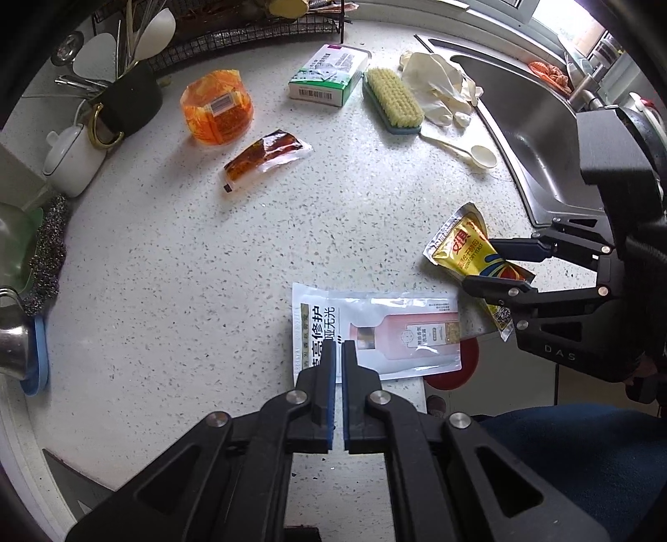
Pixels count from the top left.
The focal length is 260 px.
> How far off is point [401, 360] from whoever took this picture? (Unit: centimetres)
Around 15 cm.
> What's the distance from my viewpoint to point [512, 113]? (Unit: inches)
Around 15 in.
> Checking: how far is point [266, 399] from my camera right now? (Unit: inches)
Around 6 in.
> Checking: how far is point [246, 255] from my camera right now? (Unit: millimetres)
Around 166 mm.
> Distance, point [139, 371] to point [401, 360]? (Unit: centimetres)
Around 19 cm.
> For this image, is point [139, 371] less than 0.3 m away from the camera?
Yes.
